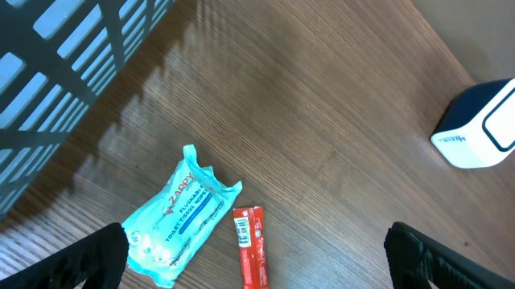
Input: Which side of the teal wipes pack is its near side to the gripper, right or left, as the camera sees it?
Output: right
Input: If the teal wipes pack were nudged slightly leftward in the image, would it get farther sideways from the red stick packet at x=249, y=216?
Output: yes
